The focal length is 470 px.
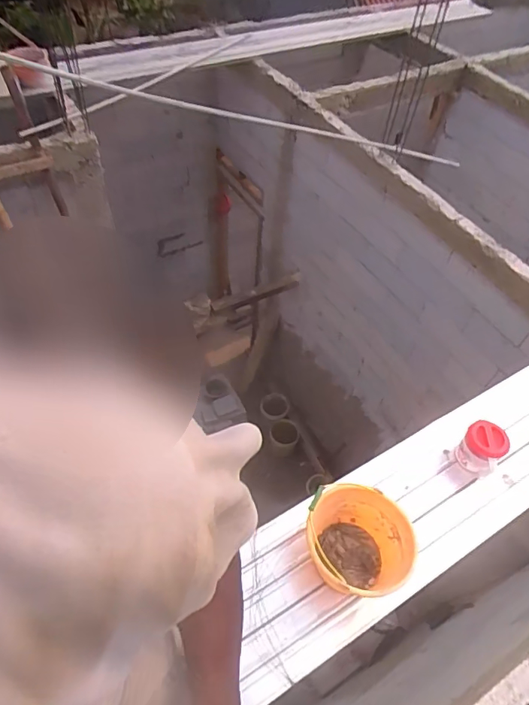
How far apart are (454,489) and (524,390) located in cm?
51.7

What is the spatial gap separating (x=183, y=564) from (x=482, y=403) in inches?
68.79

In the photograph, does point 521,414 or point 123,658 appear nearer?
point 123,658

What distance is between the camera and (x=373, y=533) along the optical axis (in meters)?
1.407

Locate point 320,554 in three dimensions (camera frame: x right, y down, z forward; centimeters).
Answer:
(15.3, 55.0, 128.6)

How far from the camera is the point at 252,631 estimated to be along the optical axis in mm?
1272

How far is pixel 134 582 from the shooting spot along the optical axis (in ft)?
0.582

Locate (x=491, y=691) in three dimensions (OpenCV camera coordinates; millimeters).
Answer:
(594, 888, 1238)

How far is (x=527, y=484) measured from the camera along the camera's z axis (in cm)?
156.4

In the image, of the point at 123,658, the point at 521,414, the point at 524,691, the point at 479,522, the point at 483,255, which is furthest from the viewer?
the point at 483,255

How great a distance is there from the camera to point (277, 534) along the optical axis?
56.10 inches

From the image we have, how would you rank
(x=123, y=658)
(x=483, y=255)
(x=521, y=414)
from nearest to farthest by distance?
(x=123, y=658), (x=521, y=414), (x=483, y=255)

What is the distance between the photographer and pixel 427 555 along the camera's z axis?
1.471 meters

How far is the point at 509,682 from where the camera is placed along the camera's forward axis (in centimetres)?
125.0

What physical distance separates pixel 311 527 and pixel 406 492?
1.282ft

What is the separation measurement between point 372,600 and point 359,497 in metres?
0.271

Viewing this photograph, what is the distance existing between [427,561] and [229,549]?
133.3cm

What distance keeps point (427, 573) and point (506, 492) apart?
37.7 cm

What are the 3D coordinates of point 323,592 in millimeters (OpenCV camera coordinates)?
(168, 682, 1340)

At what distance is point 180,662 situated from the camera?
19.37 inches

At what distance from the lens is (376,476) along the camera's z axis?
1.543 meters

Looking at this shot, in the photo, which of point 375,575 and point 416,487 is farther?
point 416,487

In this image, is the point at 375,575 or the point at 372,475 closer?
the point at 375,575
